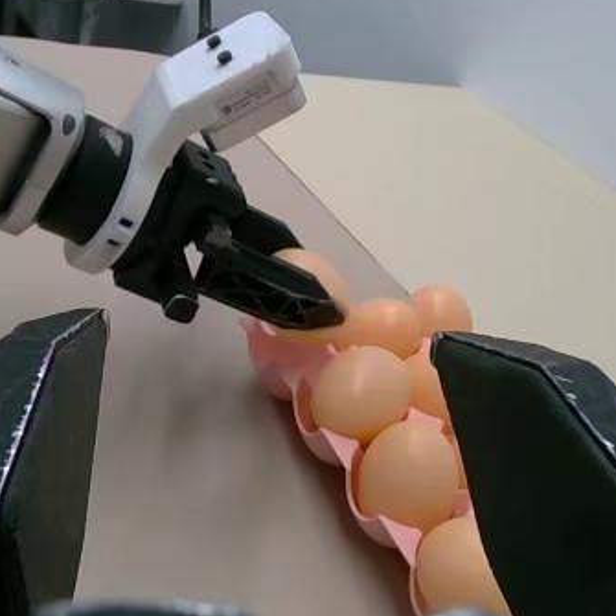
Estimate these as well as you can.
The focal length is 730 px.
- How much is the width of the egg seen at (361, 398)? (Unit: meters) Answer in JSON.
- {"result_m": 0.039}
